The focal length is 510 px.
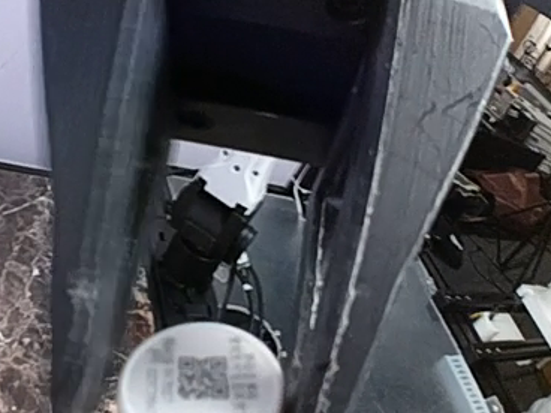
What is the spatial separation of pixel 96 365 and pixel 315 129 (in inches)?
2.92

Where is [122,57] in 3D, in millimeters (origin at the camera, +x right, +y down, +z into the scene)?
(-22, -22, 71)

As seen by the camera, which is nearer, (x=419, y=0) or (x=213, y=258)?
(x=419, y=0)

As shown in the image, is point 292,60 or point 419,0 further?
point 292,60

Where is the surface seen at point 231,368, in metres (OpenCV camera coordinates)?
(-0.006, 0.025, 0.076)

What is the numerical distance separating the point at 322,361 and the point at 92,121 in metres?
0.048

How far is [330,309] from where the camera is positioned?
7.2 centimetres

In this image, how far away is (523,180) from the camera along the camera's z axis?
341.9 cm

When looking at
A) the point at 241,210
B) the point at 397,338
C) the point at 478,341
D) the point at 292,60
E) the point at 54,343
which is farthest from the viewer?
the point at 478,341

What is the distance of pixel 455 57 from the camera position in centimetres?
7.4

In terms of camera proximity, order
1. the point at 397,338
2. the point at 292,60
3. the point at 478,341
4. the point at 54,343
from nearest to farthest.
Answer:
the point at 54,343 → the point at 292,60 → the point at 397,338 → the point at 478,341

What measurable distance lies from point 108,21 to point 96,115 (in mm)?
15

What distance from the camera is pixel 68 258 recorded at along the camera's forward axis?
6.9cm

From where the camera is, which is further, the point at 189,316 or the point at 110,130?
the point at 189,316

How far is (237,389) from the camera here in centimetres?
7.4

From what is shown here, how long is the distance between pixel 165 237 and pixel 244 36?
51.2 cm

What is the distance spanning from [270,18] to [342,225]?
41mm

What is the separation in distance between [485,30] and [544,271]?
3.618m

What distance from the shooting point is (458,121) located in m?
0.074

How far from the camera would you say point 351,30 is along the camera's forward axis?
0.090 meters

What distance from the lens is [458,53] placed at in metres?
0.074

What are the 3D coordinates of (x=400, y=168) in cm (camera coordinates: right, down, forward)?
(1.8, -0.5, 7.3)

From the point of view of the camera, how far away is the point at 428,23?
7.4cm
